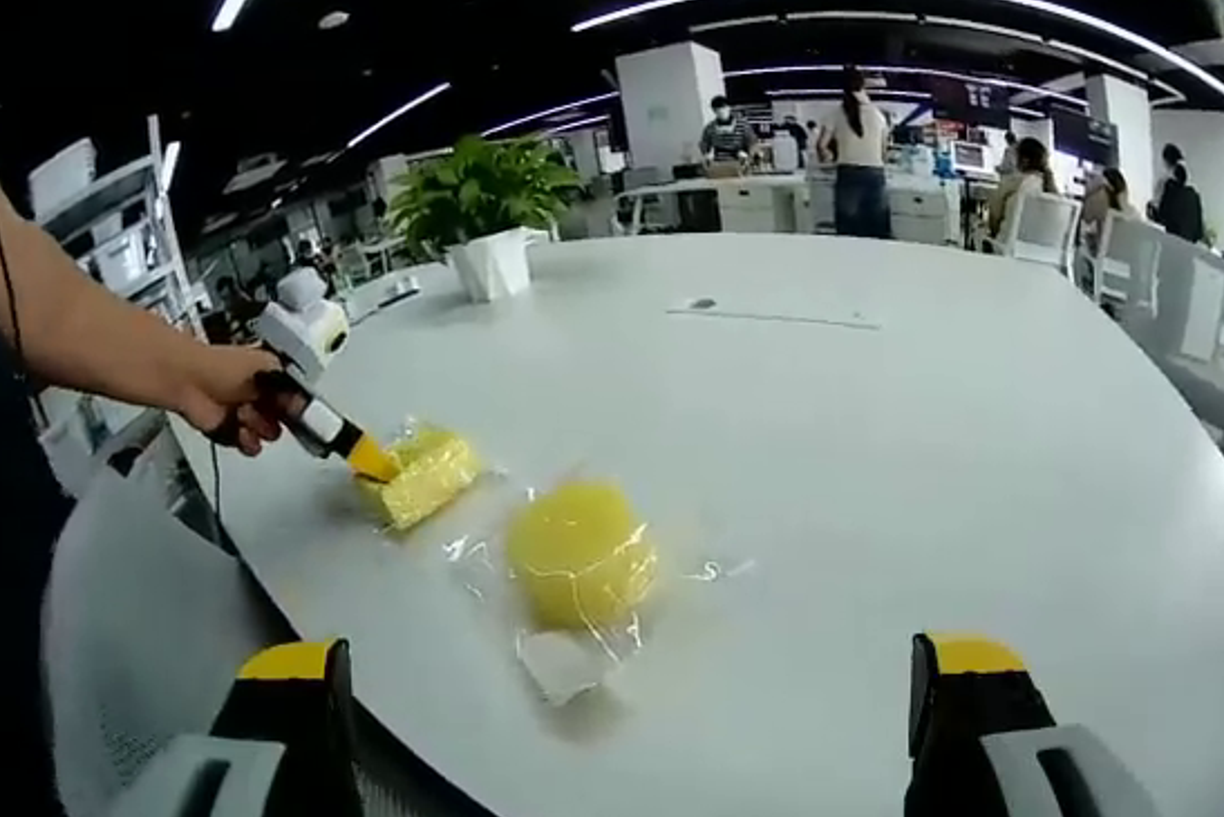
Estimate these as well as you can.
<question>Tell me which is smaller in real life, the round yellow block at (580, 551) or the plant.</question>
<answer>The round yellow block.</answer>
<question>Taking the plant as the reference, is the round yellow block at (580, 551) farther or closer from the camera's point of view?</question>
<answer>Closer.</answer>
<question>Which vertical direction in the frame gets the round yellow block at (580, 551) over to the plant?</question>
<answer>Up.</answer>
